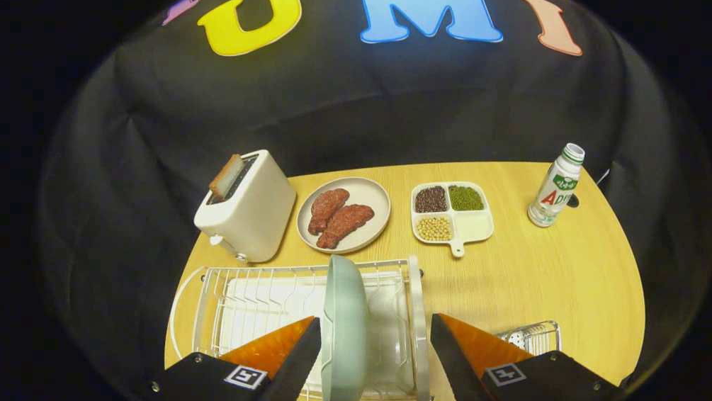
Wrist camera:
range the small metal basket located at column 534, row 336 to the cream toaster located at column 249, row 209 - 20 inches
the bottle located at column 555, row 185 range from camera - 11 inches
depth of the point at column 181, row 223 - 29 inches
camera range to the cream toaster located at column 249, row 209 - 15 inches
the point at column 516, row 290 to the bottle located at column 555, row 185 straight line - 8 inches
